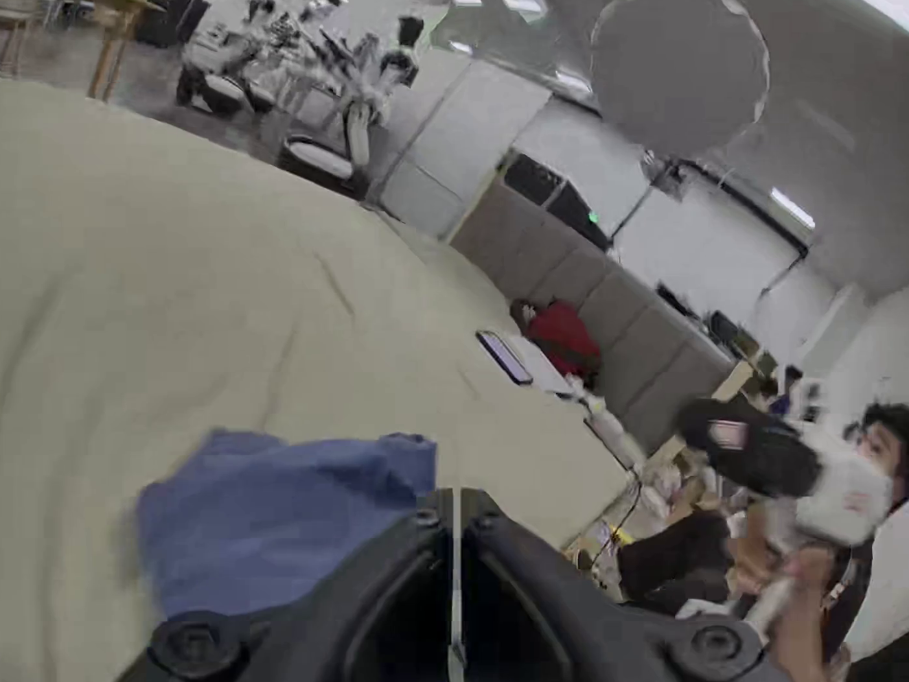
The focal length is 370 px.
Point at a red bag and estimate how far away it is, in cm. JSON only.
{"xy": [558, 332], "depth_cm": 104.0}
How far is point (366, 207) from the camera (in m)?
1.206
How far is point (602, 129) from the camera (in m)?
6.641
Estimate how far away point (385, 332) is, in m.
0.577
